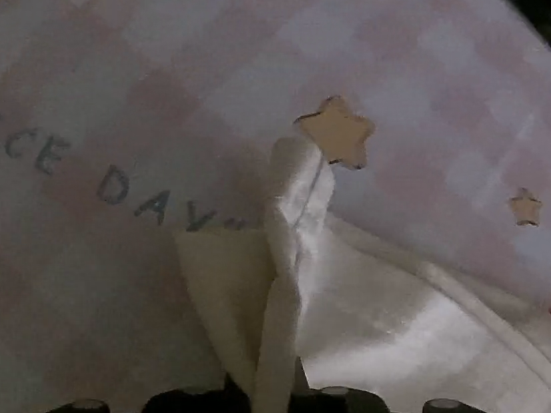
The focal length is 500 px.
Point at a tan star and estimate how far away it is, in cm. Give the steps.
Pixel: (338, 133)
Endpoints: (318, 109), (366, 159)
Apparent size = √((366 - 318)² + (159 - 109)²) = 69 px
True size ≈ 3.1 cm
Depth = focal length × true size / apparent size = 500 × 3.1 / 69 = 22.5 cm
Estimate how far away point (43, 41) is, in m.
0.20
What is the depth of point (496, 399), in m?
0.18
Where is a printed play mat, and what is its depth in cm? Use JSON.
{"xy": [25, 220], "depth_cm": 18.7}
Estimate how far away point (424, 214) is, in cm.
21.8
